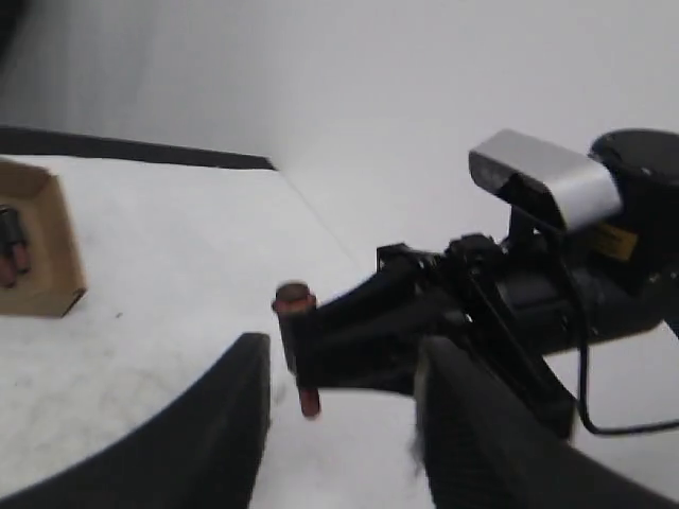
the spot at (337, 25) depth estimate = 85.7 centimetres
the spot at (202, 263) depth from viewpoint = 63.1 centimetres
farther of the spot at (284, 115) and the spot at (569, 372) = The spot at (284, 115)
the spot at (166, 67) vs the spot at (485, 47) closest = The spot at (485, 47)
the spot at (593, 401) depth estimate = 69.3 centimetres
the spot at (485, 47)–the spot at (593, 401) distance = 49.6 centimetres
